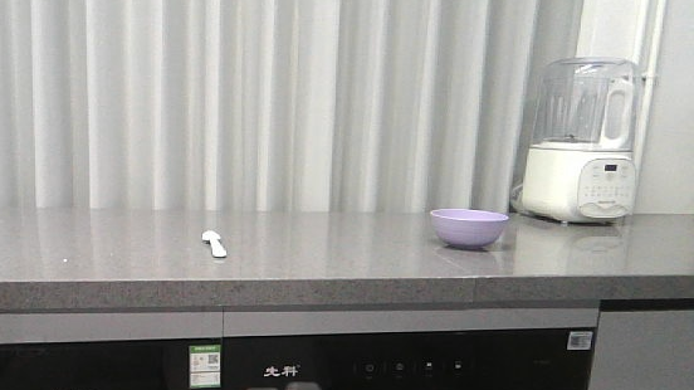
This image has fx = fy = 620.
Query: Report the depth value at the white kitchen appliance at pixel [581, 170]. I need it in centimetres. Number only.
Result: 134.7
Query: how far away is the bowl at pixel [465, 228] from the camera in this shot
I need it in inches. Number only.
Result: 43.9
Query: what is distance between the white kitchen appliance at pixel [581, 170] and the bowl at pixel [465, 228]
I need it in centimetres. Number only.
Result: 41.6
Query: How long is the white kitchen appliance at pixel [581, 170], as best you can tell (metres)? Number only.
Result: 0.361
